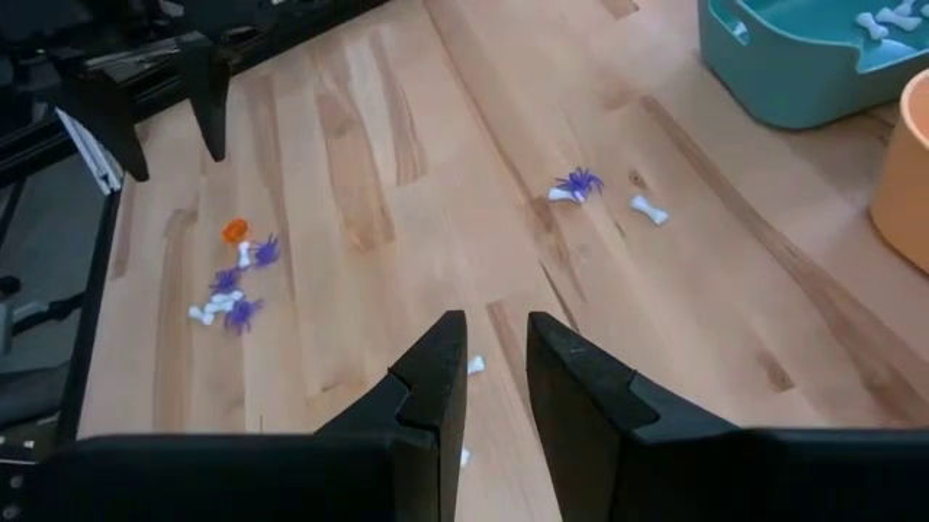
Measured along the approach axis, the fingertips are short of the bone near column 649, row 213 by 198 millimeters.
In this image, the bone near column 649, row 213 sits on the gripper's right.
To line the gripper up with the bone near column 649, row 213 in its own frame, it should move 110 millimeters to the right and 24 millimeters down.
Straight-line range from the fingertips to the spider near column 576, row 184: 243 millimeters.
